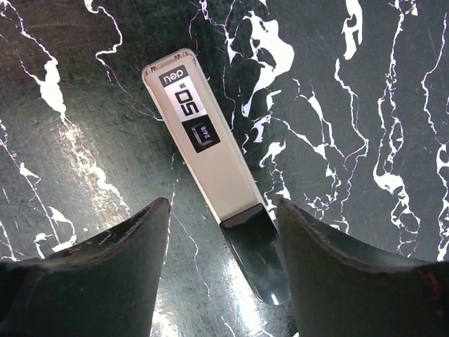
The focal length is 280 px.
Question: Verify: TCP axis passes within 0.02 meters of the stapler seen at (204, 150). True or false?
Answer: false

